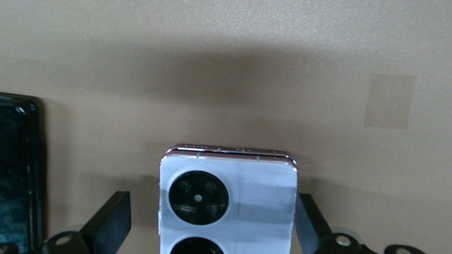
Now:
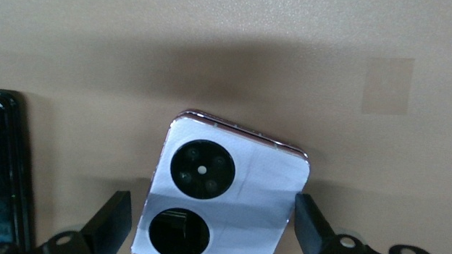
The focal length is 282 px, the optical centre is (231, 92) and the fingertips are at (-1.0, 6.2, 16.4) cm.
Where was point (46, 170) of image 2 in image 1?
[61, 172]
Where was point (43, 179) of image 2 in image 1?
[57, 180]
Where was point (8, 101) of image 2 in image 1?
[28, 106]
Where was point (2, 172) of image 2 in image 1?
[20, 173]
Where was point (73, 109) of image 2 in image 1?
[88, 115]
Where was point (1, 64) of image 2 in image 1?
[22, 71]
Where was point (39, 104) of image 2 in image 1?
[57, 110]
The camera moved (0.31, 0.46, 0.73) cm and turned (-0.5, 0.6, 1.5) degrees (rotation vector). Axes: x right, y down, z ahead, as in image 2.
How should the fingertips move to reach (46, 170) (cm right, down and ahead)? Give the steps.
In image 1: (61, 172)
Lens distortion: small
Without the rotation = (61, 172) rotated by (0.5, -0.6, -1.5) degrees = (60, 174)
Disparity in x = 60 - 46 = 14 px
Pixels from centre = 60 - 231 = -171 px
Depth = (focal length * move right - pixels from centre * move ahead) / disparity = (282 * 0.31 - (-171) * 0.73) / 14 = (87.42 - (-124.83)) / 14 = 212.25 / 14 = 15.2 cm
Right of the camera ~ -10.2 cm
Down from the camera ~ 4.2 cm
Offset = (right, down, depth) - fingertips = (-10.2, 4.2, 15.2) - (-1.0, 6.2, 16.4) = (-9.2, -2.0, -1.2) cm
Is that point where the fingertips would close? no
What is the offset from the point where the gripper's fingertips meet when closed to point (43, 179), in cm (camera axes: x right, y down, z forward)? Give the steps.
In image 1: (57, 180)
Lens distortion: small
Without the rotation = (57, 180) rotated by (0.5, -0.6, -1.5) degrees = (56, 182)
Disparity in x = 56 - 43 = 13 px
Pixels from centre = 56 - 231 = -175 px
Depth = (focal length * move right - pixels from centre * move ahead) / disparity = (282 * 0.31 - (-175) * 0.73) / 13 = (87.42 - (-127.75)) / 13 = 215.17 / 13 = 16.6 cm
Right of the camera ~ -11.3 cm
Down from the camera ~ 5.1 cm
Offset = (right, down, depth) - fingertips = (-11.3, 5.1, 16.6) - (-1.0, 6.2, 16.4) = (-10.3, -1.1, 0.2) cm
Is that point where the fingertips would close? no
